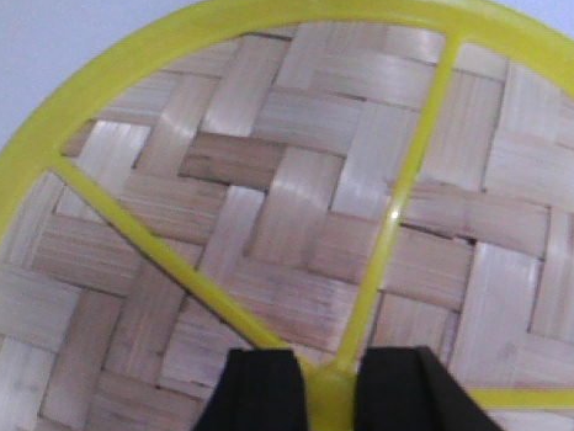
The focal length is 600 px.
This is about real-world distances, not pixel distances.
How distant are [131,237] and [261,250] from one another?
0.033m

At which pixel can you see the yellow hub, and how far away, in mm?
(330, 409), 122 mm

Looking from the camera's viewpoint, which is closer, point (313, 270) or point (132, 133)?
point (313, 270)

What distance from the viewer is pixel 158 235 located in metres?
0.151

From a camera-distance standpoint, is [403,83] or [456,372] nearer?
[456,372]

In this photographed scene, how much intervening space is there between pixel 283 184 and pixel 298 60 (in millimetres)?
37

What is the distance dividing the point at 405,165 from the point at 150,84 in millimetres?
73

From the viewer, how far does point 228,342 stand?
0.141 metres

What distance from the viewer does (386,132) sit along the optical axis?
0.154 m

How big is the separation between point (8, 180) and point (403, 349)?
4.38 inches

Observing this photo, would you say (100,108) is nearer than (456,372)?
No

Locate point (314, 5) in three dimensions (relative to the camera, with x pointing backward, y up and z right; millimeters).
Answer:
(-170, 58, 8)

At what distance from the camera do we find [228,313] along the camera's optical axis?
0.143 meters

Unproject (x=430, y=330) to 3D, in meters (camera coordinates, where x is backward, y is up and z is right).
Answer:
(-0.139, -0.027, 0.033)

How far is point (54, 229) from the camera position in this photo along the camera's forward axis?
0.518 feet

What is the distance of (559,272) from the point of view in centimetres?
14.3

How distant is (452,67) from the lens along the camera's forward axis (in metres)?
0.162

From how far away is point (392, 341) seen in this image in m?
0.137
